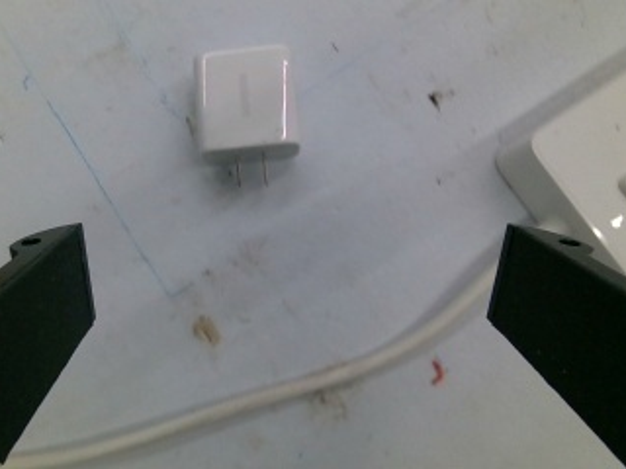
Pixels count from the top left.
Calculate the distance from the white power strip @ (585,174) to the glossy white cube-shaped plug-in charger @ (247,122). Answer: 14.7 centimetres.
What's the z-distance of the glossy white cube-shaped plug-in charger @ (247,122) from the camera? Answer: 19.5 centimetres.
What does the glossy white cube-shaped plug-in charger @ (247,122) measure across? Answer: 4.4 centimetres.
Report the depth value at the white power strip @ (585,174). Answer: 17.9 centimetres.
